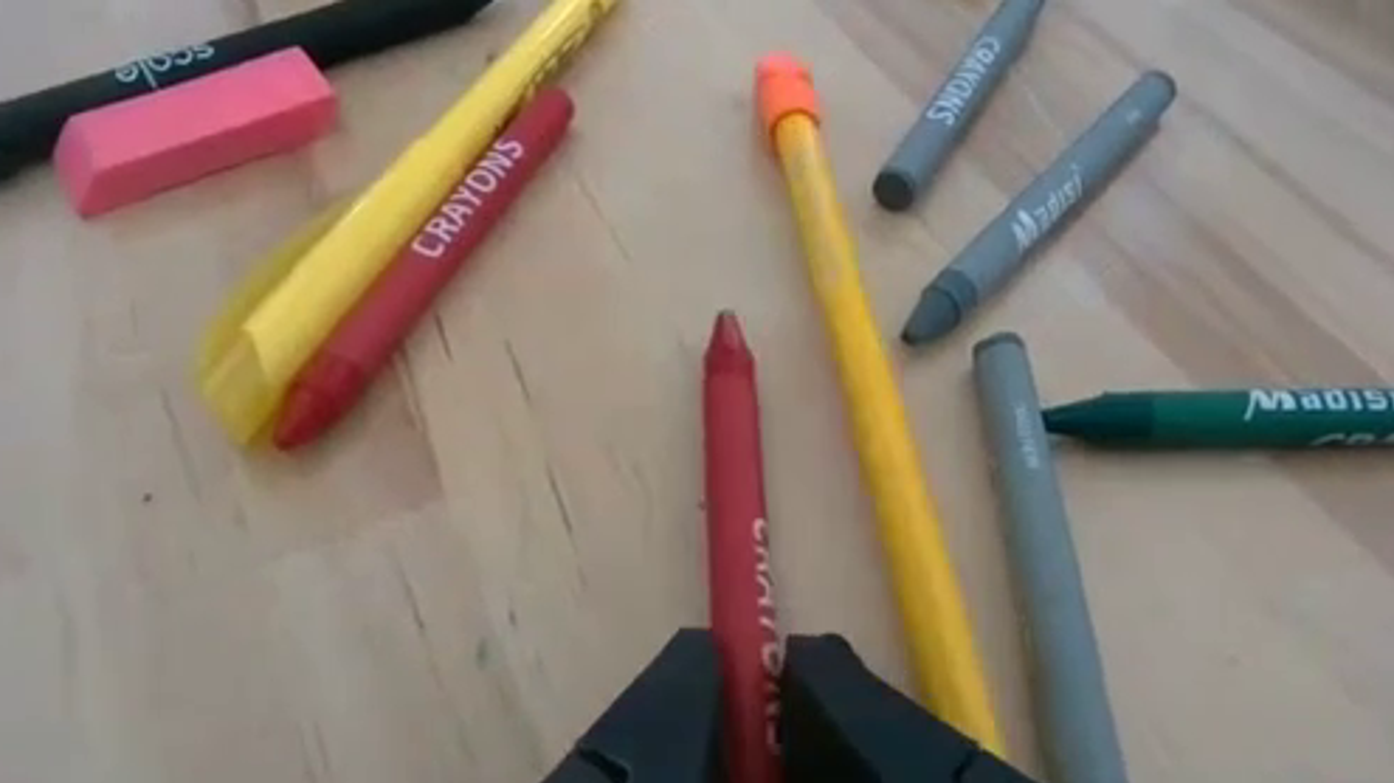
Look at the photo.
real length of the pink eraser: 49 mm
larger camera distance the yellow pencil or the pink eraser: the pink eraser
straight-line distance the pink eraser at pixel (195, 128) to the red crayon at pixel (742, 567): 127 mm
